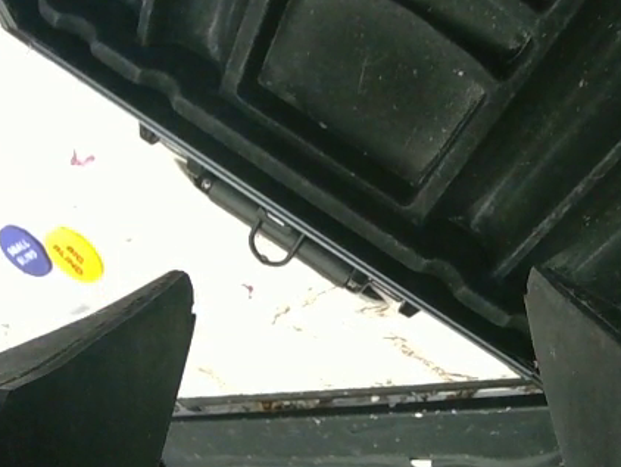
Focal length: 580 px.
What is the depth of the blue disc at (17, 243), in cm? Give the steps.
Real size ≈ 4.7 cm
Endpoints: (2, 228), (47, 273)
Apparent size = √((47 - 2)² + (273 - 228)²) = 64 px
Depth = focal length · real size / apparent size = 580 · 4.7 / 64 = 42.6 cm
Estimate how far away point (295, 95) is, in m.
0.27
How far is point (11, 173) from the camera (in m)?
0.40
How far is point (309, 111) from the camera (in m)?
0.27
